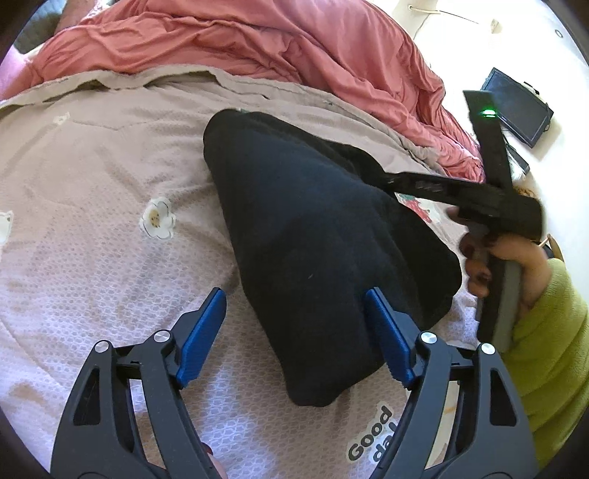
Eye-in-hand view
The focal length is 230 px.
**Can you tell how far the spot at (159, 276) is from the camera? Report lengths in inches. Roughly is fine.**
I'd say 5 inches.

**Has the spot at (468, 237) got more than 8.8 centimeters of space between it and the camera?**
Yes.

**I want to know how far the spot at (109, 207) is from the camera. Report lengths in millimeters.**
Maybe 133 millimeters.

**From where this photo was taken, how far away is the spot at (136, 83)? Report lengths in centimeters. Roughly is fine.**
26 centimeters.

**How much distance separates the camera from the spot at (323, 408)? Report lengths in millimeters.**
It's roughly 104 millimeters from the lens.

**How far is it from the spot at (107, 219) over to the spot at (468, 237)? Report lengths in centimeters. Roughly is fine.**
My estimate is 29 centimeters.

